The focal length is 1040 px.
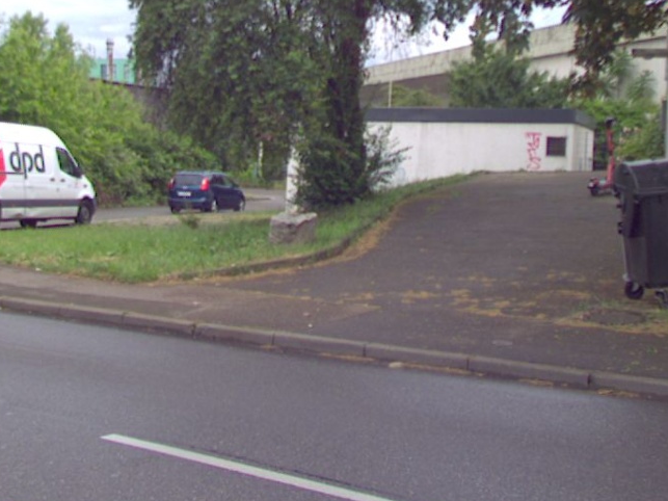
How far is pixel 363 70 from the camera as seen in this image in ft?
61.5

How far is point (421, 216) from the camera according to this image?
653 inches

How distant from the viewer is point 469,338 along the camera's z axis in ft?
30.4

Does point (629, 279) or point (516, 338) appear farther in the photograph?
point (629, 279)

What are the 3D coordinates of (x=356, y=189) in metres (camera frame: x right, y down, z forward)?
(0.38, -1.08, 18.70)

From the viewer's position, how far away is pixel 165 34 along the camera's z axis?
1745cm

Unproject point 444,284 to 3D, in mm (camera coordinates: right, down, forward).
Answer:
(1256, 372, 12210)

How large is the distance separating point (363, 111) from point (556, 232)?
5292mm

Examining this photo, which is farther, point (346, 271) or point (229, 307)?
point (346, 271)

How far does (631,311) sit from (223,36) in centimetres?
832

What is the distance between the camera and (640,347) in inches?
350

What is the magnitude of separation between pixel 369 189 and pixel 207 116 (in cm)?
353

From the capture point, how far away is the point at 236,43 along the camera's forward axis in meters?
15.7

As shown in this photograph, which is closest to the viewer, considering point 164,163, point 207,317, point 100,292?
point 207,317

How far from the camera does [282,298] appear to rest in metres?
11.6

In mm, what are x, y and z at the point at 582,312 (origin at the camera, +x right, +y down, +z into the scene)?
(2381, 564, 10357)

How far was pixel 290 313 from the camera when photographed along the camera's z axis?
35.5 ft

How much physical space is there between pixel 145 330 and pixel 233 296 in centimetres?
161

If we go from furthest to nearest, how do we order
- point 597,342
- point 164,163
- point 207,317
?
point 164,163 → point 207,317 → point 597,342

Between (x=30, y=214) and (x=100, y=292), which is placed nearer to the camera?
(x=100, y=292)

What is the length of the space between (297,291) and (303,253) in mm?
1729

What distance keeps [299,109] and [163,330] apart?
6288mm

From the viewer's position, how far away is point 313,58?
16.5m
